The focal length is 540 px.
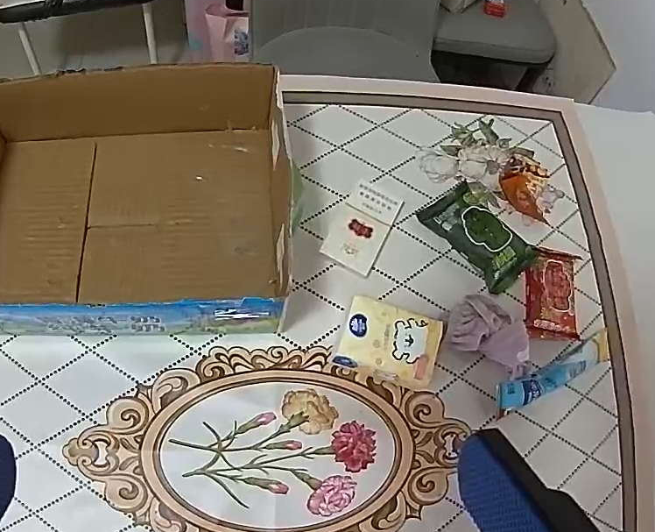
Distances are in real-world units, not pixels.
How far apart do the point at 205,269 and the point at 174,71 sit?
0.208 meters

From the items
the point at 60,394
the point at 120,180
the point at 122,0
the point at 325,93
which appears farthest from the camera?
the point at 122,0

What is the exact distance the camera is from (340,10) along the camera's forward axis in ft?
3.421

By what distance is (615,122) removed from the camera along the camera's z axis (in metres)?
0.726

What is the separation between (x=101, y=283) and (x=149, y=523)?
9.71 inches

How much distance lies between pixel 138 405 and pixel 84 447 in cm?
6.9

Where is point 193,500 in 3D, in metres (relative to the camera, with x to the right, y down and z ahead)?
(-0.119, 0.220, 0.458)

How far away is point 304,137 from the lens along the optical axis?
24.55 inches

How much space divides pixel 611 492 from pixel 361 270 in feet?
1.286

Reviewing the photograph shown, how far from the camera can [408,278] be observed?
57.4 centimetres

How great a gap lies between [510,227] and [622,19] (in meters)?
0.736

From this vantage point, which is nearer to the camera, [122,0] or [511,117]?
[511,117]

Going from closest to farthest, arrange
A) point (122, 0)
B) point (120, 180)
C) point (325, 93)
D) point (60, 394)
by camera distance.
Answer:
1. point (60, 394)
2. point (120, 180)
3. point (325, 93)
4. point (122, 0)

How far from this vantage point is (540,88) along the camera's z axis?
52.20 inches

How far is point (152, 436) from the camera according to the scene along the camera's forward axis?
474 millimetres

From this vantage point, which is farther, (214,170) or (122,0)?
(122,0)

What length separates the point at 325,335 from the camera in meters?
0.538

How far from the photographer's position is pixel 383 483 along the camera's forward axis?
491mm

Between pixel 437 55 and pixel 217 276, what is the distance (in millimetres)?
1101

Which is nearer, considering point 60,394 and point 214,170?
point 60,394

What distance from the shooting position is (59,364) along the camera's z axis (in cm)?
48.4

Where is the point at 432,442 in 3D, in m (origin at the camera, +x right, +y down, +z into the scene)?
(0.109, 0.173, 0.512)

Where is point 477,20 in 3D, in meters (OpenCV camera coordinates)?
(0.385, -0.588, 1.181)
